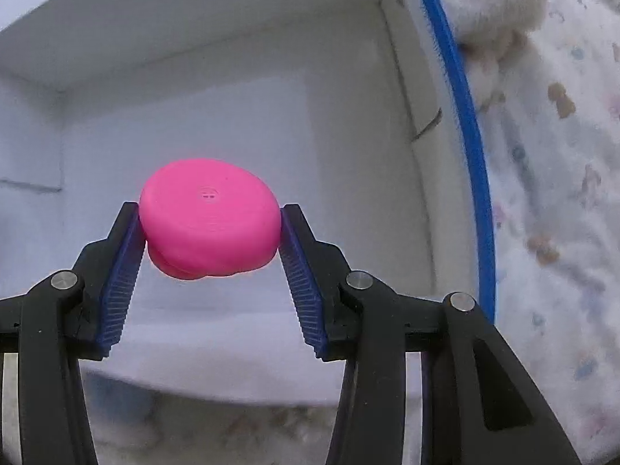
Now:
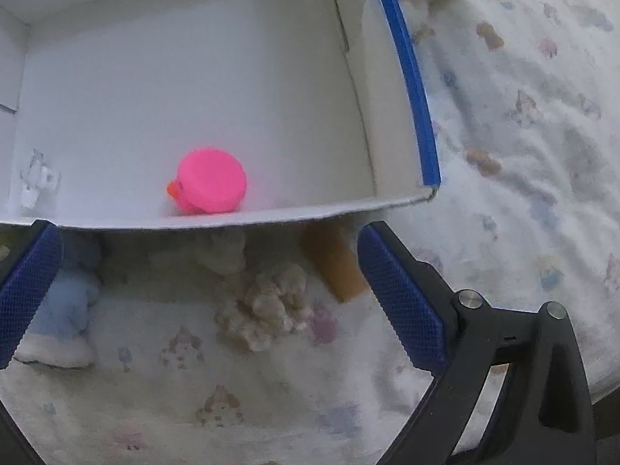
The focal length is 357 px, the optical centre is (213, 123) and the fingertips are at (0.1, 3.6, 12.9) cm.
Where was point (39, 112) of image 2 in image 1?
[86, 190]
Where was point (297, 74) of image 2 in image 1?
[359, 166]
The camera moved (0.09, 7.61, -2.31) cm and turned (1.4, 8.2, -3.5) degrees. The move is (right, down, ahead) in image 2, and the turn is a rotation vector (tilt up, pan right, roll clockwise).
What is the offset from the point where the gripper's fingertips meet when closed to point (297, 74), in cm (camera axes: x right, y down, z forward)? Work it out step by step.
Match in image 1: (359, 166)
Lens distortion: small
Without the rotation = (359, 166) rotated by (-1.4, -8.2, 3.5) degrees = (300, 180)
Disparity in y = 180 - 74 = 106 px
Pixels from centre = 180 - 123 = 57 px
Depth = (focal length × move down - pixels from centre × move ahead) / disparity = (357 × 7.61 - 57 × (-2.31)) / 106 = (2716.77 - (-131.67)) / 106 = 2848.44 / 106 = 26.9 cm
Right of the camera ≈ 6.5 cm
Down from the camera ≈ -3.8 cm
Offset = (right, down, depth) - fingertips = (6.5, -3.8, 26.9) - (0.1, 3.6, 12.9) = (6.4, -7.4, 14.0) cm
If I closed now, would that point be between the fingertips? no
